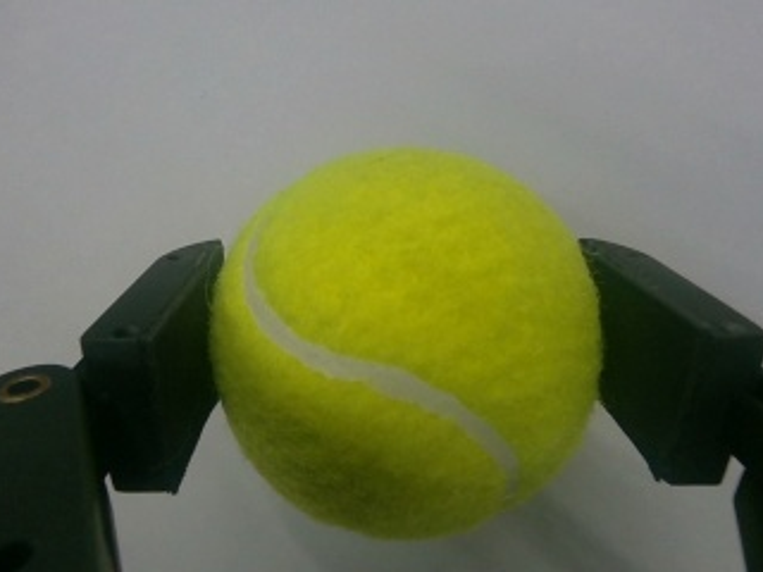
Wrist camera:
the tennis ball @ 406,330 - width ... 2.5 inches
the tennis ball @ 406,330 observed depth ... 2.8 inches
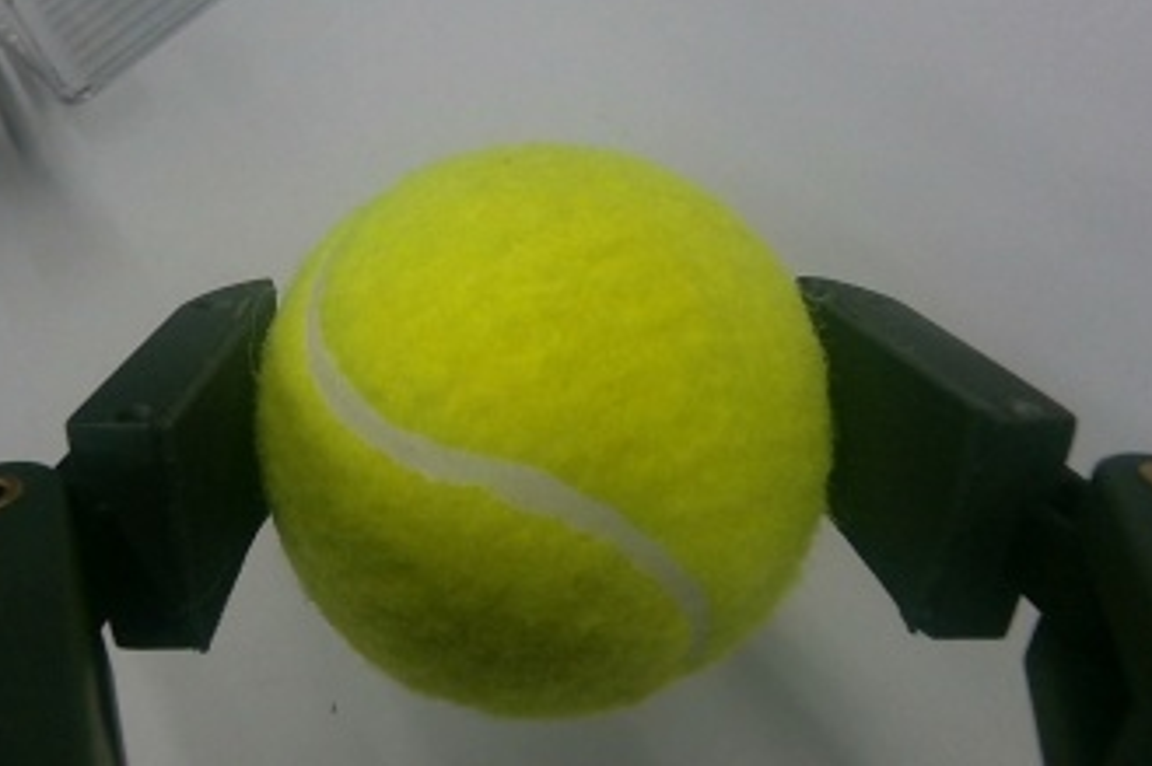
the tennis ball @ 544,407 observed depth ... 2.7 inches
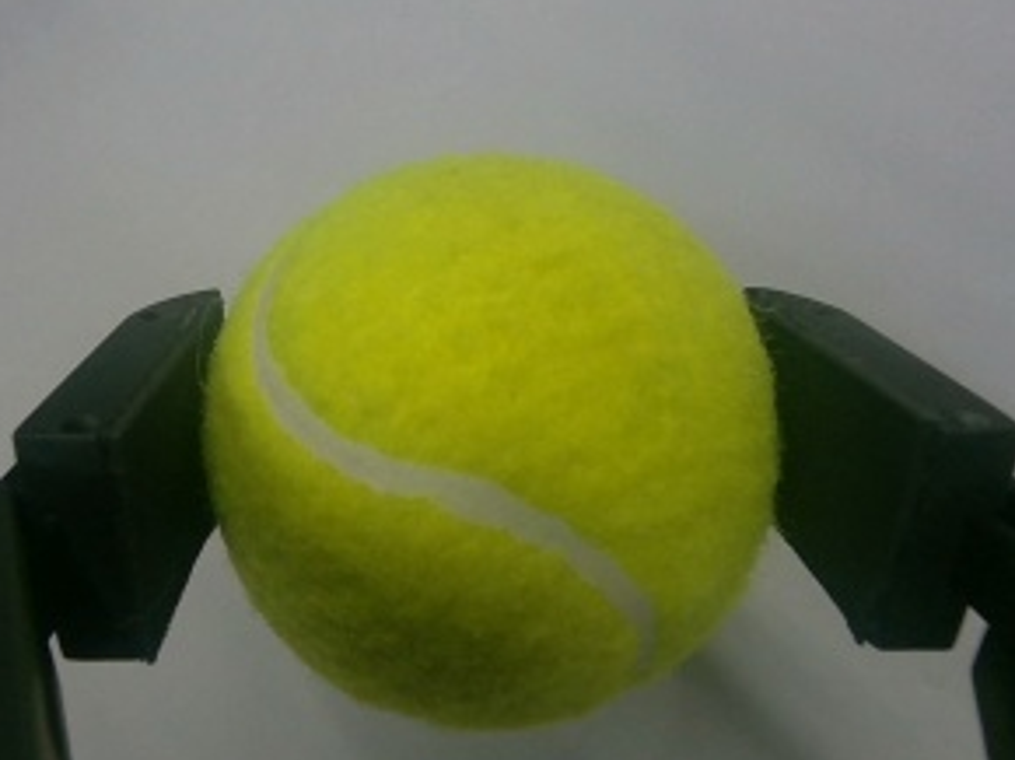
the tennis ball @ 491,418 observed depth ... 2.8 inches
